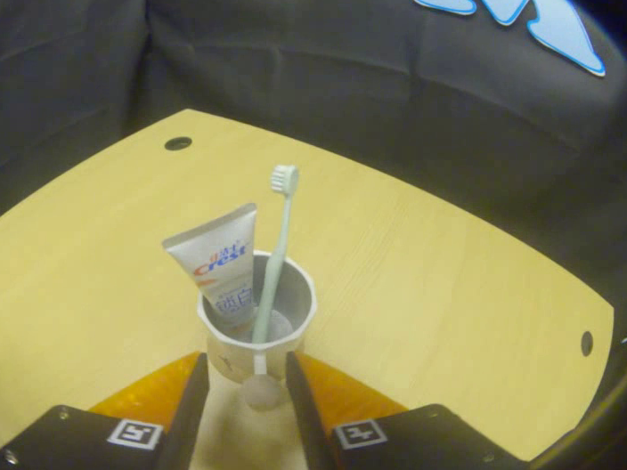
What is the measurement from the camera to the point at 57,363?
0.621 feet

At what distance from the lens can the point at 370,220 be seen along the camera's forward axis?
42.6cm

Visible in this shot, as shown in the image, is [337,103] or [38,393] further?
[337,103]

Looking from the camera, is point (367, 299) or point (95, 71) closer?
point (367, 299)

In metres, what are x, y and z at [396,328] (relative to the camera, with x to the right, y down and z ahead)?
(0.097, 0.114, 0.303)

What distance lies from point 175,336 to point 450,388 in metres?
0.299

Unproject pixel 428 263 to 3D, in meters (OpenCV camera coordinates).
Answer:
(0.160, 0.041, 0.378)

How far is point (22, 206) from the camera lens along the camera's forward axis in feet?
1.106

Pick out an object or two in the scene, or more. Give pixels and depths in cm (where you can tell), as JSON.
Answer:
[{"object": "wooden desktop", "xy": [448, 287], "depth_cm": 35.4}, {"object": "small round knob", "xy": [262, 392]}, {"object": "pale green toothbrush", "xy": [272, 280]}, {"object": "white toothpaste tube", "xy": [221, 264]}]

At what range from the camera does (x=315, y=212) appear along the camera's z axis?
0.421 metres

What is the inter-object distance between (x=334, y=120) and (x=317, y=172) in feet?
0.524

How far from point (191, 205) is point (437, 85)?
0.458m

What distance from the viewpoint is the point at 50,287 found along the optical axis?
250 mm

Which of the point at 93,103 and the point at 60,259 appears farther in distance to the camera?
the point at 93,103

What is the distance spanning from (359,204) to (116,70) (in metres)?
0.989

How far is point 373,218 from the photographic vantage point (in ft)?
1.409

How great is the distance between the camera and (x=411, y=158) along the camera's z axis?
1.674 ft

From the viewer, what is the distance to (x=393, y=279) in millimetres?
353
